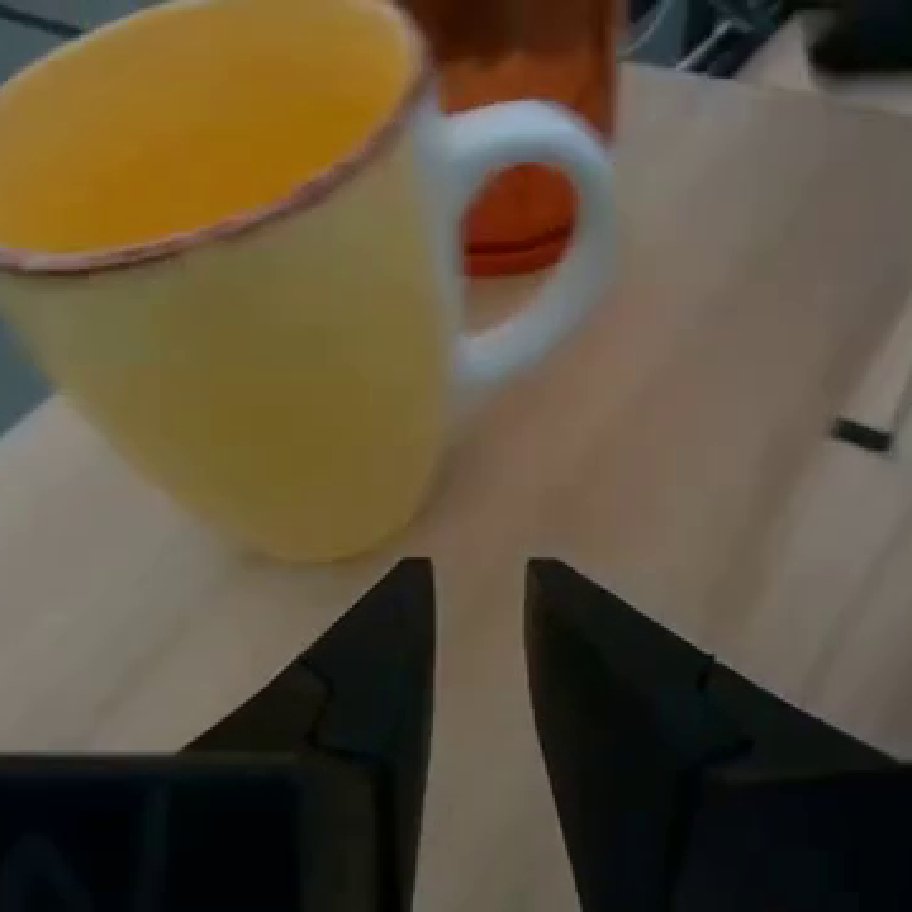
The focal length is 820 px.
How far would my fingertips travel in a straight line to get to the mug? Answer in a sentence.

The Euclidean distance from the gripper fingertips to the mug is 59 millimetres.

